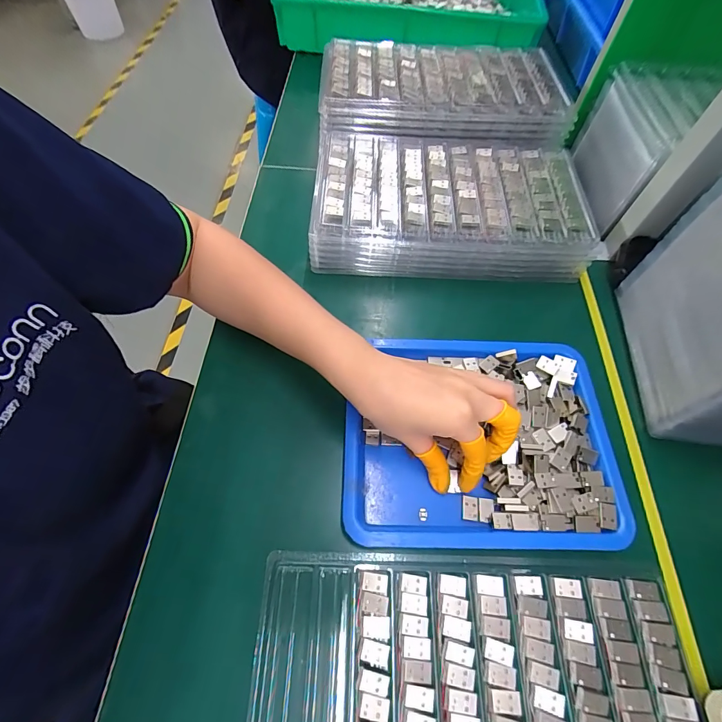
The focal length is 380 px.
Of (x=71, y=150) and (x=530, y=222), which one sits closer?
(x=71, y=150)

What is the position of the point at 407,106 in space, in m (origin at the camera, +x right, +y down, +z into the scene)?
(0.052, -0.288, 0.430)

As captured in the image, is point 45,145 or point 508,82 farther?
point 508,82

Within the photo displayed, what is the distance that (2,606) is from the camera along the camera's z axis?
0.630 feet

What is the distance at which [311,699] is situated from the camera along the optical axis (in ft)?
0.814

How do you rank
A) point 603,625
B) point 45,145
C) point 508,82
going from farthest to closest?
1. point 508,82
2. point 603,625
3. point 45,145

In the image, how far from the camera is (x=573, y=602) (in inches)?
10.69

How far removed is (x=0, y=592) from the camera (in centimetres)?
19.0

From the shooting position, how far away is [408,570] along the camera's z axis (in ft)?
0.916

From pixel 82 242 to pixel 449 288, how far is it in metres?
0.334

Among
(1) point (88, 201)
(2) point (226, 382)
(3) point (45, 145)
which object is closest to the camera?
(3) point (45, 145)

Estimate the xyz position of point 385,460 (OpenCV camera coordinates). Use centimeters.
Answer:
(2.0, 8.4, 32.0)

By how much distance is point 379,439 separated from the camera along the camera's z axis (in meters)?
0.327

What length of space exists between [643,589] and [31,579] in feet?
1.289

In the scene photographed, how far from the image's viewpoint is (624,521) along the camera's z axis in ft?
0.930

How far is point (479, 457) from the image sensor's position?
0.911ft

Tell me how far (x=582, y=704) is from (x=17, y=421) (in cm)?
37.5

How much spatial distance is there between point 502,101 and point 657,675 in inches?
21.56

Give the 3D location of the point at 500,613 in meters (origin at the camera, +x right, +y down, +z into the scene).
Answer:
(0.098, 0.177, 0.267)

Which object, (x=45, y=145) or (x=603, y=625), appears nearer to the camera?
(x=45, y=145)

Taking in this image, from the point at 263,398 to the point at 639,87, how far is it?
55.4 cm

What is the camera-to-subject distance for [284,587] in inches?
10.84

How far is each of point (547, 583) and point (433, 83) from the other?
54.3 centimetres
